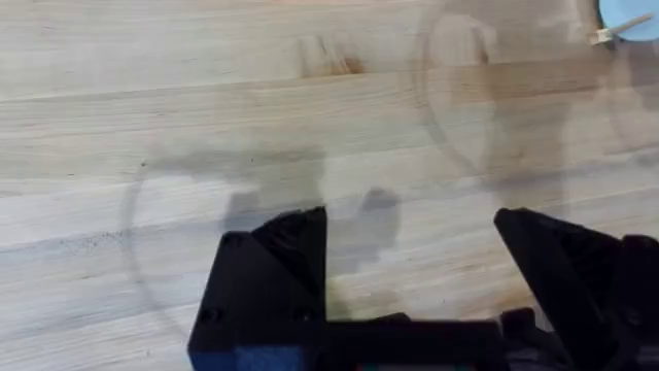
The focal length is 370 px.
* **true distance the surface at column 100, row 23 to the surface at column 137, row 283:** 26.6 cm
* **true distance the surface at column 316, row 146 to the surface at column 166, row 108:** 16.3 cm
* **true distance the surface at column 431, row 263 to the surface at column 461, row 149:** 14.5 cm
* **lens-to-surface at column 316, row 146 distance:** 42.5 cm
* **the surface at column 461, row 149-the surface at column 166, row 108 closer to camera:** The surface at column 166, row 108
